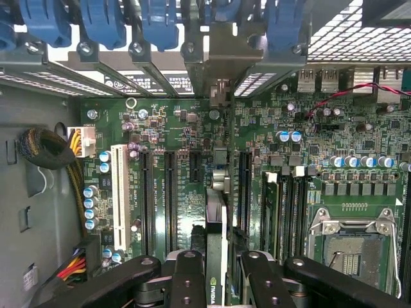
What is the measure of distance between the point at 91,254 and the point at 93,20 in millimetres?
179

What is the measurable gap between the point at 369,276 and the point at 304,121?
149 mm

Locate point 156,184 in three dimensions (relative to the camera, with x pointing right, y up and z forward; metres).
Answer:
(-0.041, -0.023, 0.213)

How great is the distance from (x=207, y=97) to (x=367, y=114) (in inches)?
5.21

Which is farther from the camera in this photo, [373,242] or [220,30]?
[373,242]

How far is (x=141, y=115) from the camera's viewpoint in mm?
207

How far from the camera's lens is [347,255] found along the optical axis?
217mm

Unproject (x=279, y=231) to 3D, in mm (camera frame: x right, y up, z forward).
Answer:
(64, -64, 215)

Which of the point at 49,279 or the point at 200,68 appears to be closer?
the point at 200,68

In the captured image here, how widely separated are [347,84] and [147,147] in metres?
0.161

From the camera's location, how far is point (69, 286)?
0.181 meters

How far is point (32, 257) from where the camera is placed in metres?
0.163

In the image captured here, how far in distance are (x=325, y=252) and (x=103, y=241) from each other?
19.1 cm

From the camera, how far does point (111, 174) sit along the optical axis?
20.9 centimetres

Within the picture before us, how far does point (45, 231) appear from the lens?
175mm

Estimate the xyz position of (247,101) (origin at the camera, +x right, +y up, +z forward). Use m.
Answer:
(0.035, 0.046, 0.206)

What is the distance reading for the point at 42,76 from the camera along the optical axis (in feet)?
0.396

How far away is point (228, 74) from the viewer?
122 mm

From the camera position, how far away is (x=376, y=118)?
207mm

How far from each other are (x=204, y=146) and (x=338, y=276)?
0.140 metres

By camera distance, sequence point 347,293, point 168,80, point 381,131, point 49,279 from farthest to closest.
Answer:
1. point 381,131
2. point 49,279
3. point 168,80
4. point 347,293

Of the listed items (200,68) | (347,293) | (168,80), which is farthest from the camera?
(168,80)

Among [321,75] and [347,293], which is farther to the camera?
[321,75]
